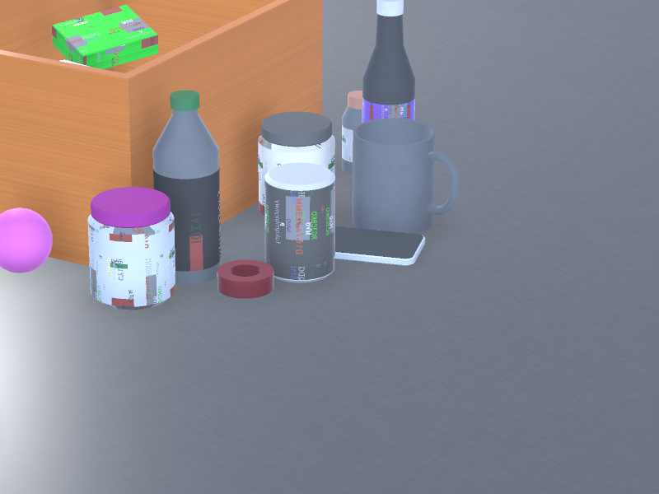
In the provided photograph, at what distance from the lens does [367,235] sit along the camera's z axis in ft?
8.386

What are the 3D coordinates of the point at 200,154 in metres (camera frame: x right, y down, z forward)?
(-0.132, -0.095, 2.401)

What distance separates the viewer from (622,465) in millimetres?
2080

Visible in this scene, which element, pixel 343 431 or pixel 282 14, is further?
pixel 282 14

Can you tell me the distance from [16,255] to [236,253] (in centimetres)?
24.2

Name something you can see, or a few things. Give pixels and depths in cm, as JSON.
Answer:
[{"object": "ball", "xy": [23, 240], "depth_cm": 243.6}, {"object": "box", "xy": [105, 38], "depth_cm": 268.7}]

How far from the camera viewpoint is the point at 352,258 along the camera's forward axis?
250.7 cm

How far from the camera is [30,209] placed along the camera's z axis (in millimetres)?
2507

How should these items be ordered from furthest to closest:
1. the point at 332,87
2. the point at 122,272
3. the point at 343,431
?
1. the point at 332,87
2. the point at 122,272
3. the point at 343,431

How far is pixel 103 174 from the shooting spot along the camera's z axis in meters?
2.441

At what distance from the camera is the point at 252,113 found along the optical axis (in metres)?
2.620

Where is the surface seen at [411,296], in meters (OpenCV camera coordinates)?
(0.085, 0.052, 2.422)

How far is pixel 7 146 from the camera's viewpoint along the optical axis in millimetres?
2493

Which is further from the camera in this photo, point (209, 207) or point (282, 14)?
point (282, 14)

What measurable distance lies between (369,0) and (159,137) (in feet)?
3.444

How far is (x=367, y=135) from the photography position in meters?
2.608

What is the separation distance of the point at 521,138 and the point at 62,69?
682mm

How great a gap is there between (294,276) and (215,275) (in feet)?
0.279
